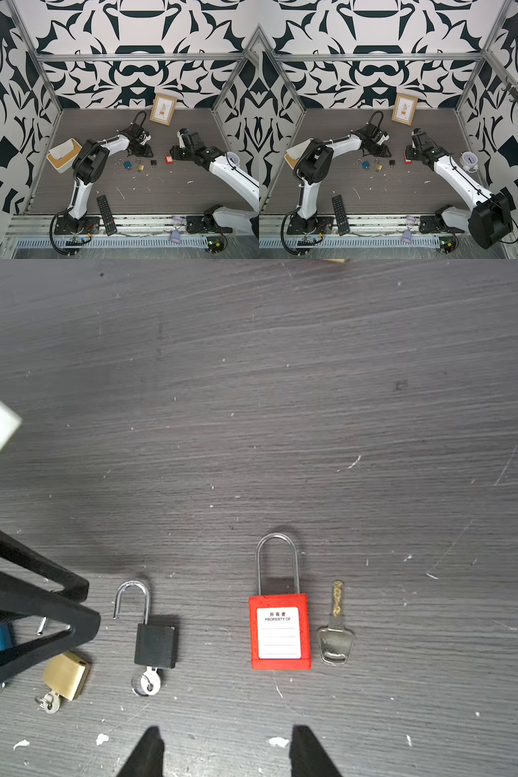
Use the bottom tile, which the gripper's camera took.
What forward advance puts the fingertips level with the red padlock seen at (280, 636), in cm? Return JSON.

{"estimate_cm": 10.7}

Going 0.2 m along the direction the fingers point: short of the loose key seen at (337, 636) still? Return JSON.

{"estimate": false}

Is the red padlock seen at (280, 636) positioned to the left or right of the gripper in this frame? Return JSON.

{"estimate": "right"}

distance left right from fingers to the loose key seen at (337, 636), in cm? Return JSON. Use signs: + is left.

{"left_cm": -7.6}

